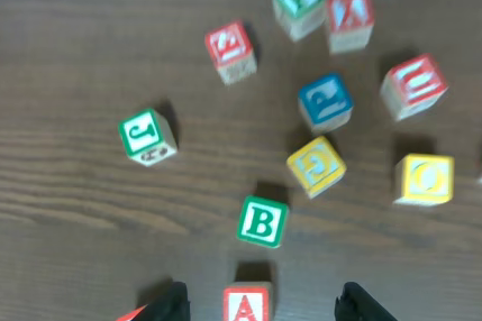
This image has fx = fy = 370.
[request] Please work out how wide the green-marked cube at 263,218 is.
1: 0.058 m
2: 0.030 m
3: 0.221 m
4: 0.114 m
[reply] 2
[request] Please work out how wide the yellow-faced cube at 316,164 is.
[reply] 0.032 m.
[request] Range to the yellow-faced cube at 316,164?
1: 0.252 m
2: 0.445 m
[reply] 1
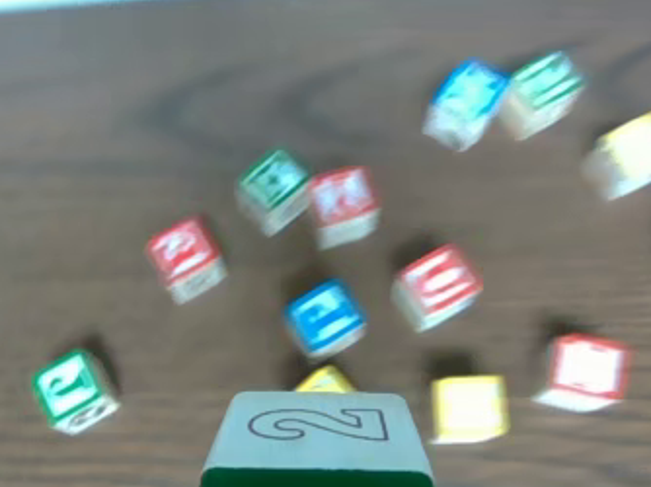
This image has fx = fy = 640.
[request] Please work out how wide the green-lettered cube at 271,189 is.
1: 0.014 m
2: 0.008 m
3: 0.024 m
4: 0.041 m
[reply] 4
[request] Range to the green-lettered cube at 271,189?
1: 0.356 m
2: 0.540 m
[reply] 1
